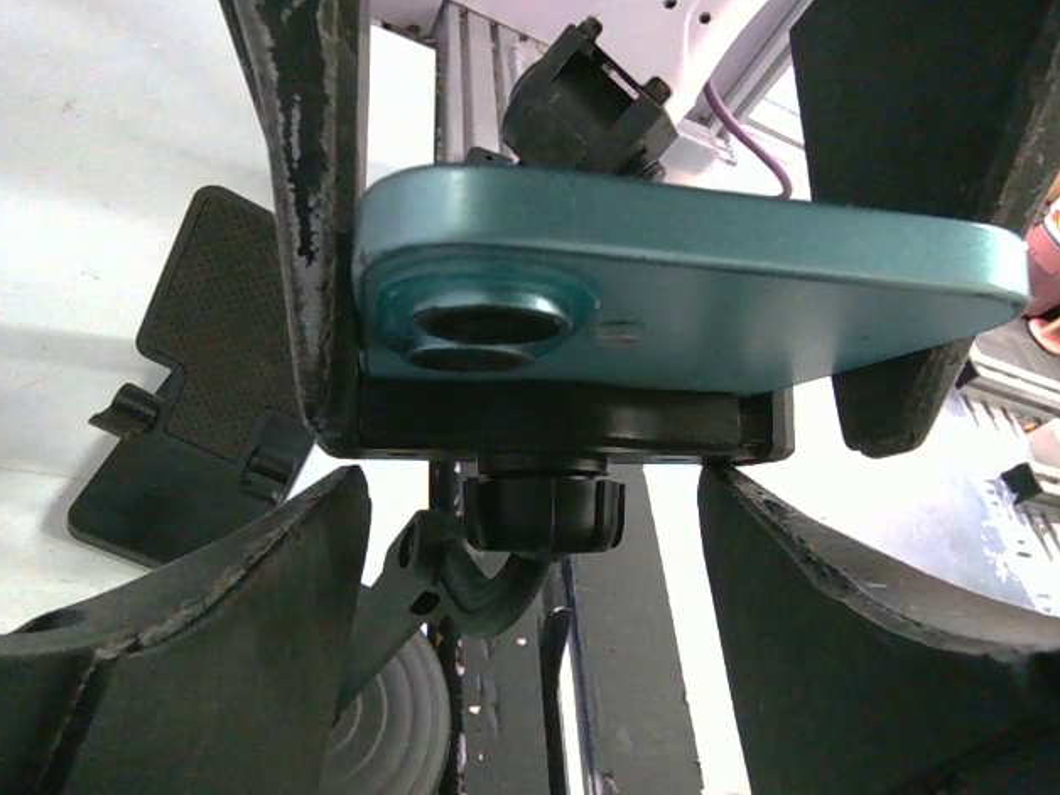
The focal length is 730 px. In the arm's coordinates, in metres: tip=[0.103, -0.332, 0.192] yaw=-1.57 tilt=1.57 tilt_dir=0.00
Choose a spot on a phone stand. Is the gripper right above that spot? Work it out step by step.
Phone stand: pixel (579, 429)
Where the gripper would land: (325, 712)
Error right in the image ≈ -0.011 m (as if seen from straight overhead; perspective puts the point's pixel right of the landing spot)
Error up in the image ≈ -0.018 m (as if seen from straight overhead; perspective puts the point's pixel above the landing spot)
Image right, in the arm's axes = (cos(yaw), sin(yaw)) = (cos(-1.57), sin(-1.57)) = (0.001, -1.000)
Image up, in the arm's axes = (-sin(yaw), cos(yaw)) = (1.000, 0.001)
Move = error right · image right + error up · image up = -0.011 · (0.001, -1.000) + (-0.018) · (1.000, 0.001) = (-0.018, 0.011) m
New position = tip + move = (0.103, -0.332) + (-0.018, 0.011) = (0.085, -0.321) m
Distance to move = √((-0.018)² + 0.011²) = 0.021 m
Lined up (within 0.02 m)? 0.021 ≥ 0.02, so no
